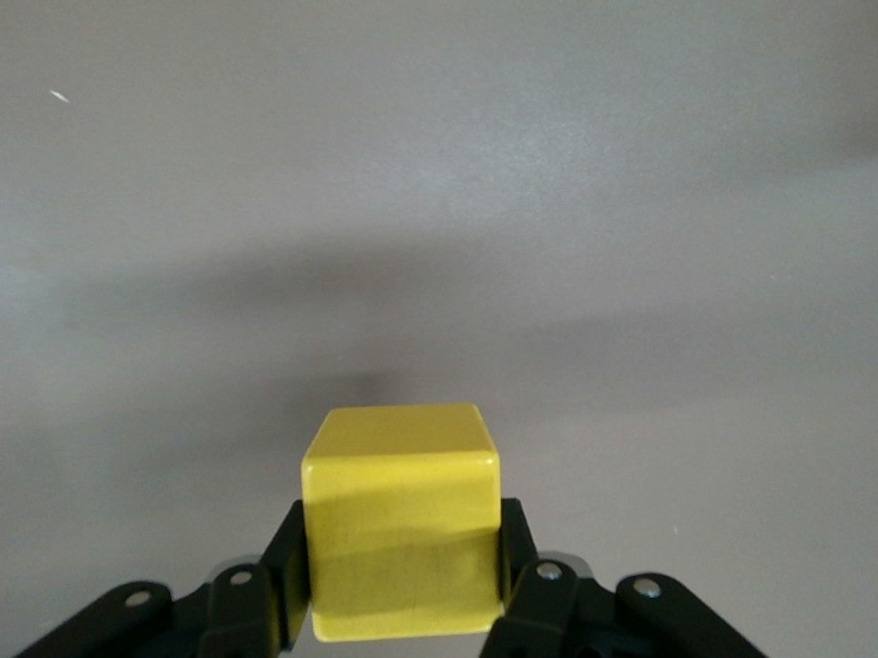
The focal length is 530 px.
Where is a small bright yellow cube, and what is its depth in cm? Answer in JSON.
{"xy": [401, 480], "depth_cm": 13.3}
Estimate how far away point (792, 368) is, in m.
0.28
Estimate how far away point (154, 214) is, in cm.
25.5
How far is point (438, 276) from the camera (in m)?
0.26
